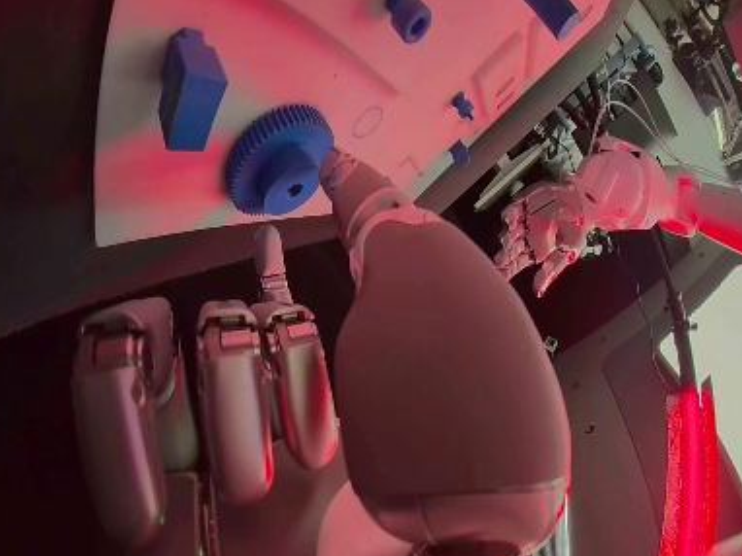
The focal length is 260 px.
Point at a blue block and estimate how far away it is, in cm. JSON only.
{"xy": [193, 72], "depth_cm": 5.2}
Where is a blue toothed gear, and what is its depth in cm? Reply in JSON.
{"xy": [272, 168], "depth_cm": 11.7}
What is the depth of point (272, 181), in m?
0.12
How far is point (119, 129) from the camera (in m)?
0.07
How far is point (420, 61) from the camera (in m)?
0.12
